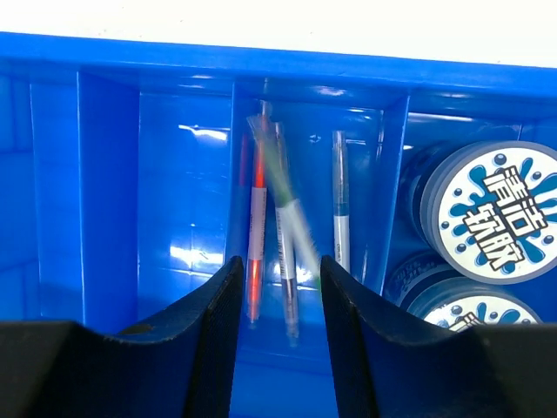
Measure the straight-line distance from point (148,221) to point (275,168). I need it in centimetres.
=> Estimated: 10.1 cm.
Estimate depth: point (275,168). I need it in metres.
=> 0.215 m from the camera.
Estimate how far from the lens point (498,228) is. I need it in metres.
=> Depth: 0.149 m.
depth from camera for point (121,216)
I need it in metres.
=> About 0.224 m from the camera.
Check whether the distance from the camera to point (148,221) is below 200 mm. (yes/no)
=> no
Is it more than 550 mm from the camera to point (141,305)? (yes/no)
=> no
